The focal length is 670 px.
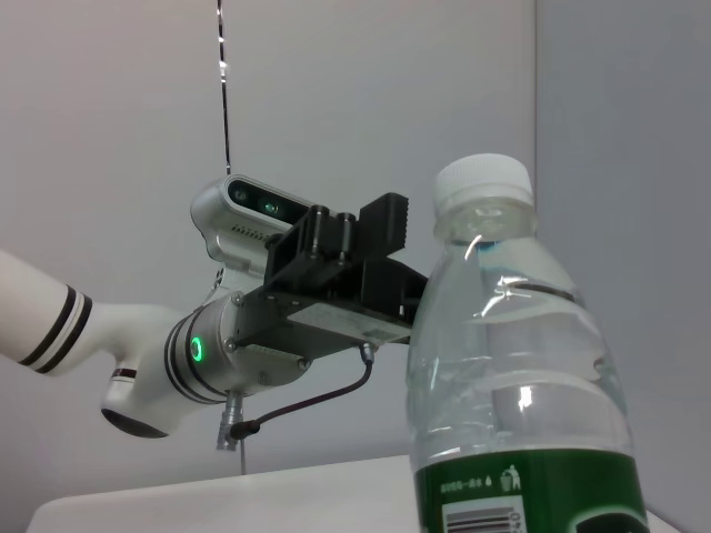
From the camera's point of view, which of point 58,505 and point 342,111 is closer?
point 58,505

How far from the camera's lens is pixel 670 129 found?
2.028 feet

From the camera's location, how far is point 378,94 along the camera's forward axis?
0.794m

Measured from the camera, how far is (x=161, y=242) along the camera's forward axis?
75.1 centimetres

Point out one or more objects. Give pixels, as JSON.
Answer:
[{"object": "bottle", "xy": [517, 378]}]

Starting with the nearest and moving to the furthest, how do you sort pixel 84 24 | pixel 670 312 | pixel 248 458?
pixel 670 312 → pixel 84 24 → pixel 248 458

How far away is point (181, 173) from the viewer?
29.47 inches

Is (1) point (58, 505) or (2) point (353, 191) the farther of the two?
(2) point (353, 191)

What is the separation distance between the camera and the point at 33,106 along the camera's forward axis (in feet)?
2.313

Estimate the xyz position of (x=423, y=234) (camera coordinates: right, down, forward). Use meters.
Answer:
(0.075, -0.041, 0.825)

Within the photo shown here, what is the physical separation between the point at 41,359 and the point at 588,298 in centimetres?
56.1

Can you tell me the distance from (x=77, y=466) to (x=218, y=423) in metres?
0.156

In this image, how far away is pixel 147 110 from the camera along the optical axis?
0.733 metres

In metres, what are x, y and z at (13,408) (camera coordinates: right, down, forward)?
(-0.374, 0.150, 0.728)

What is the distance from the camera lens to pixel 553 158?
0.814 m

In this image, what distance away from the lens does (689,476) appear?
0.619 m

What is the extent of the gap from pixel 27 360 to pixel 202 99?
403mm

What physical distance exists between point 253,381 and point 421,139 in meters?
0.517
